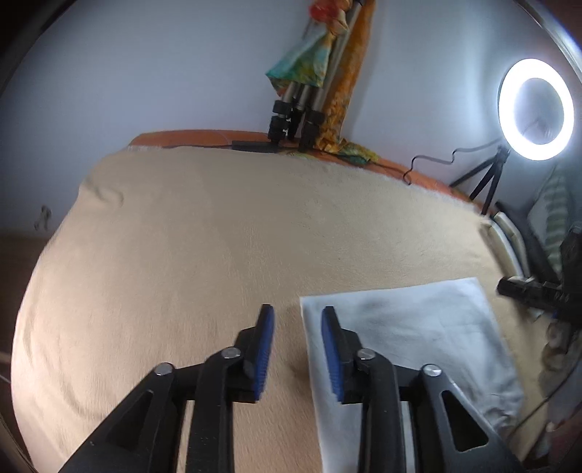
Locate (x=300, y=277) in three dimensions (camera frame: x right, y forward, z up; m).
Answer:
(0.006, 0.189, -0.023)

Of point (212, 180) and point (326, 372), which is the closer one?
point (326, 372)

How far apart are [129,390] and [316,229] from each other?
223 mm

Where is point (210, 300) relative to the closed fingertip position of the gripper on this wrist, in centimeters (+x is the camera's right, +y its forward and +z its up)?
(-6.2, 2.6, -0.3)

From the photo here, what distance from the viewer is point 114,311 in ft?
0.419

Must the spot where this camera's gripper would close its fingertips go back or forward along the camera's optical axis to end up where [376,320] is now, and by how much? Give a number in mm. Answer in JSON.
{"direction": "forward", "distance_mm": 44}

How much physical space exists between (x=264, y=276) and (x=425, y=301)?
0.164 metres

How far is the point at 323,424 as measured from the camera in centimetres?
11.6

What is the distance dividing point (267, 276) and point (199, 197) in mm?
118

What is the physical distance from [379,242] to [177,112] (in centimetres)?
40.5

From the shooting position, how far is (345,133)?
15.35 inches

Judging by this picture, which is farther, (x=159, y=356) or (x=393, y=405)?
(x=159, y=356)

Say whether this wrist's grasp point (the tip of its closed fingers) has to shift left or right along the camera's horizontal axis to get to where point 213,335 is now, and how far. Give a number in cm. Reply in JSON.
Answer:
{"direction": "left", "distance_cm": 5.5}

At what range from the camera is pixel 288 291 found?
0.582ft

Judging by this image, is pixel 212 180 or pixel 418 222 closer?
pixel 212 180

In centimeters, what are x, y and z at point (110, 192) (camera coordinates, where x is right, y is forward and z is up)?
(-22.2, 19.6, 7.0)

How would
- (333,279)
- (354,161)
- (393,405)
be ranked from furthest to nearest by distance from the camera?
(354,161) → (333,279) → (393,405)

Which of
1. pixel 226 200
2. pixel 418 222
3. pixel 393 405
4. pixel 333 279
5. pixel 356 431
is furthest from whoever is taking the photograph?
pixel 418 222

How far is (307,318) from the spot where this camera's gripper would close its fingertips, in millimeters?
40

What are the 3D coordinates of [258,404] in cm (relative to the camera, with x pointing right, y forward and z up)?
(-2.3, 11.9, -10.0)

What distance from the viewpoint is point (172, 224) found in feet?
0.628

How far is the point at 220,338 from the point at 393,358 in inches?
5.33

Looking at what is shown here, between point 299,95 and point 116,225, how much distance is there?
30.2 cm

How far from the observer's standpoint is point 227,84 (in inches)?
11.52

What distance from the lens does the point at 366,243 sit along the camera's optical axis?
236 mm

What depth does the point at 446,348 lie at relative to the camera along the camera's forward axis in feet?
0.551

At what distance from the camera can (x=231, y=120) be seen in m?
0.348
